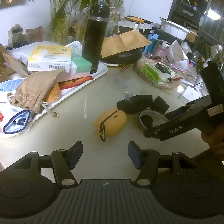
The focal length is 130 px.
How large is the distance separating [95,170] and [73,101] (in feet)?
0.61

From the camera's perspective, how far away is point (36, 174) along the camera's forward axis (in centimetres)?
5.8

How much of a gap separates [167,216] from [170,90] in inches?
20.67

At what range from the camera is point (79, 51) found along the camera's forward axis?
0.39 metres

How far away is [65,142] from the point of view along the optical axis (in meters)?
0.24

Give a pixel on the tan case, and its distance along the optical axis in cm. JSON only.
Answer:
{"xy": [112, 123], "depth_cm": 24.6}

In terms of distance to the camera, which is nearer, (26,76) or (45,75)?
(45,75)

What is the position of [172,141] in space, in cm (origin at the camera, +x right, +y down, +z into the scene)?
(15.8, 7.7, 30.3)

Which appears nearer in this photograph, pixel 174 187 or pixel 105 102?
pixel 174 187

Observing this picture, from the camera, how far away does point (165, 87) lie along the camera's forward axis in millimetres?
483

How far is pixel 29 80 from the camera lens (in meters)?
0.23

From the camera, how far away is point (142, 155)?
0.10m

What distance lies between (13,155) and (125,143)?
23.7 centimetres

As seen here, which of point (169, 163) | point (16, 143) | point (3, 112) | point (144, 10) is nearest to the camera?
point (169, 163)

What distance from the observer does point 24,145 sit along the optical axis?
0.21 metres

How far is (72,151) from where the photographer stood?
107mm

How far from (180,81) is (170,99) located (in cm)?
16.2

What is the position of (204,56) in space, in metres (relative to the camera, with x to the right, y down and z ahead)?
(1.299, -0.780, 1.316)
